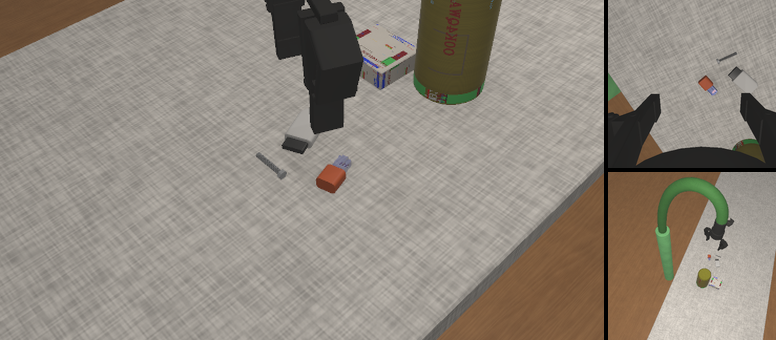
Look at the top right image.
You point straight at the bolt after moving 0.04 m right and 0.03 m up.
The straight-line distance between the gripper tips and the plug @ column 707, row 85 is 0.10 m.
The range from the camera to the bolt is 0.24 m.
